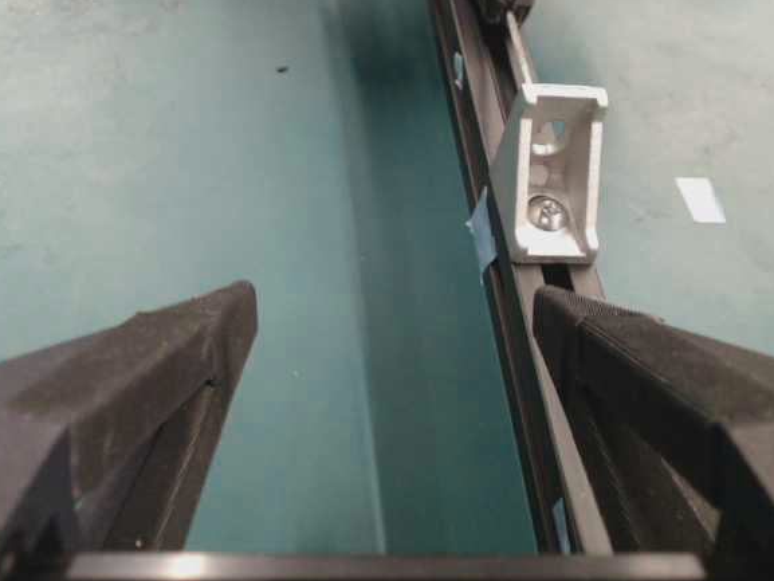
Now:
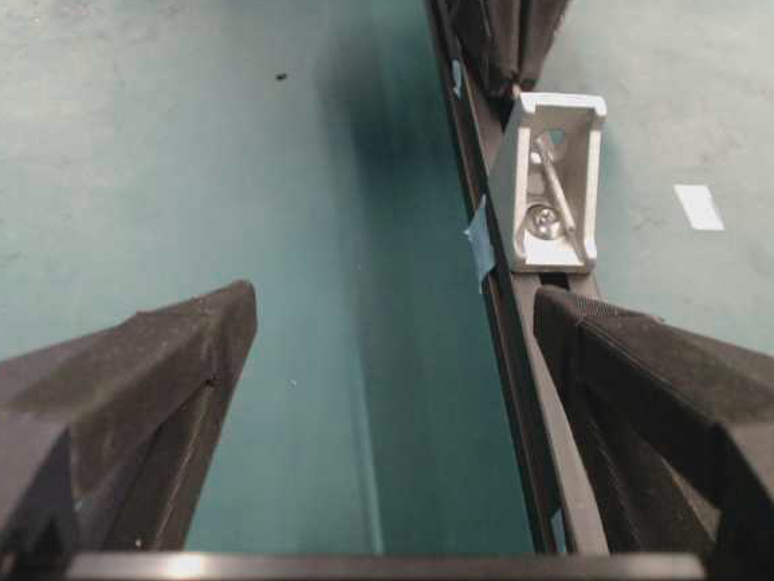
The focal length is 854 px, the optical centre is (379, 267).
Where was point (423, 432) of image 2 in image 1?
[424, 423]
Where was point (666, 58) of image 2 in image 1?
[667, 51]
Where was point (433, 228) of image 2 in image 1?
[435, 220]
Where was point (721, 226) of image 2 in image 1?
[722, 219]
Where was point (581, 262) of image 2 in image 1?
[583, 253]
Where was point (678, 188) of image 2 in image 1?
[679, 180]
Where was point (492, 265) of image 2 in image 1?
[494, 256]
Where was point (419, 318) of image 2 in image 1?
[420, 310]
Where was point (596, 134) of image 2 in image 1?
[597, 125]
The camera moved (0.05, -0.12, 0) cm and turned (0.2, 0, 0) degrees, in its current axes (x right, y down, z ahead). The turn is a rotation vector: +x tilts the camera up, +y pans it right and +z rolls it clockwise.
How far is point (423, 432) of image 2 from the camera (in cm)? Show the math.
In image 1: (424, 423)
Lens distortion: small
Without the rotation = (424, 423) rotated by (-0.2, 0, 0) degrees = (424, 426)
Disparity in y = 426 - 432 = -6 px, too small to triangulate
Estimated depth ≈ 20.0 cm
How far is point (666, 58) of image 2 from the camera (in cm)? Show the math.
In image 1: (667, 51)
Lens distortion: small
Without the rotation = (667, 51) rotated by (-0.2, 0, 0) degrees = (667, 54)
Disparity in y = 54 - 58 = -4 px, too small to triangulate
Estimated depth ≈ 30.2 cm
